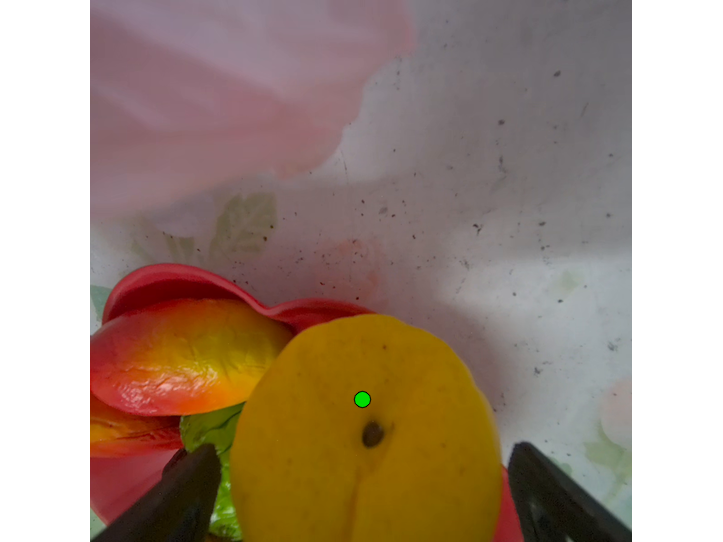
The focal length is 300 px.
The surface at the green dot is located 3.1 cm from the end effector's fingertips.
